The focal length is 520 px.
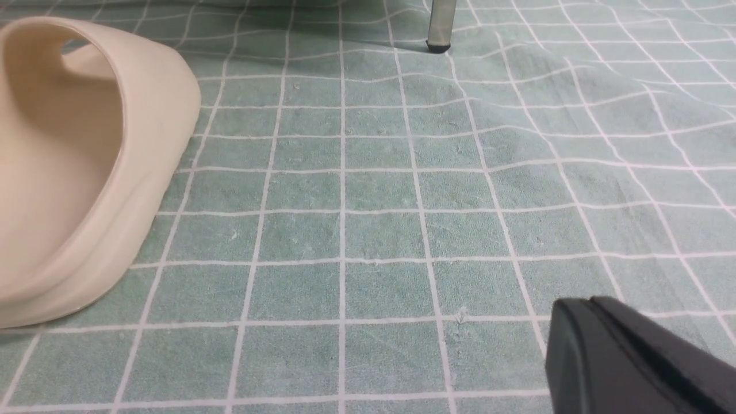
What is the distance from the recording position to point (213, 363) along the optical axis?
0.797ft

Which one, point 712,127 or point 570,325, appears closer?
point 570,325

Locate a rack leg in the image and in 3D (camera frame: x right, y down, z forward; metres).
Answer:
(440, 22), at (0.054, -0.169, 0.455)

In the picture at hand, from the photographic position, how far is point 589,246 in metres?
0.300

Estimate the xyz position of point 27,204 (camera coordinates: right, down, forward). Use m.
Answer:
(-0.195, -0.006, 0.290)

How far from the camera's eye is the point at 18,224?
0.280 meters

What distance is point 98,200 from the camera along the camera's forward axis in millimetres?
264

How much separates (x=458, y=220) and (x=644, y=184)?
5.08 inches

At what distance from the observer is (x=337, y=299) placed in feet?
0.888

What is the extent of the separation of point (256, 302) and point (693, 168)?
0.976 ft

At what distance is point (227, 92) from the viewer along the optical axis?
1.352 feet

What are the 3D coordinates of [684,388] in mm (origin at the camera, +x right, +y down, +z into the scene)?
(47, 26, 80)

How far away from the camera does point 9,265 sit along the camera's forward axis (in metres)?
0.260

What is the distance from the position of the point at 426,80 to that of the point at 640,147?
16.9 centimetres

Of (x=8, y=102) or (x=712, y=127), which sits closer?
(x=8, y=102)

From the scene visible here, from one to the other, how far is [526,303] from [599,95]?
0.227 metres

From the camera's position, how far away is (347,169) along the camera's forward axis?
348mm
